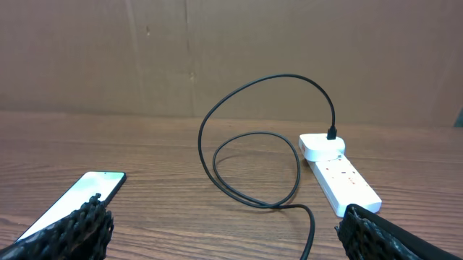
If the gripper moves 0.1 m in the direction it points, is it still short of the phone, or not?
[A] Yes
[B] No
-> A
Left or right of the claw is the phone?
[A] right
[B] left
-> B
